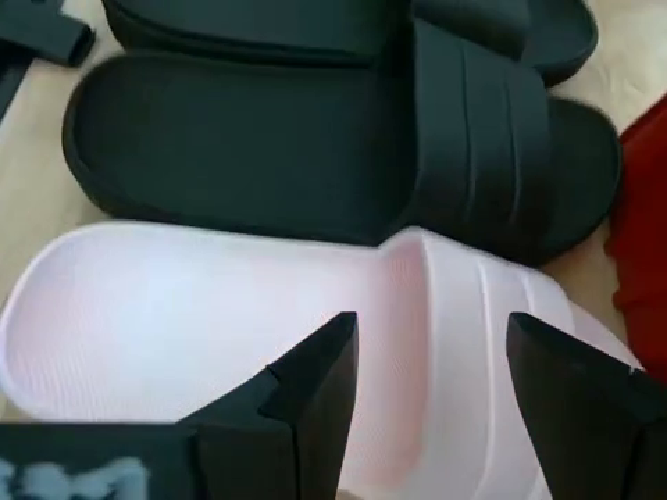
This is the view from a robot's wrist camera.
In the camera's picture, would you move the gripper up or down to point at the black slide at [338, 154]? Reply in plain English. Up, in the camera frame.
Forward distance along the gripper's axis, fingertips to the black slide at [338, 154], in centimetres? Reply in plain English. 11.0 cm along the approach axis.
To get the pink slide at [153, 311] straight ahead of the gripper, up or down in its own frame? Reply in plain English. To aim directly at the pink slide at [153, 311], the end effector must shift, in its own frame, down.
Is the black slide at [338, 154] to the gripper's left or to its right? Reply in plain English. The answer is left.
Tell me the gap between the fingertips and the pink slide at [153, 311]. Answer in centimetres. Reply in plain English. The fingertips are 11.0 cm from the pink slide at [153, 311].
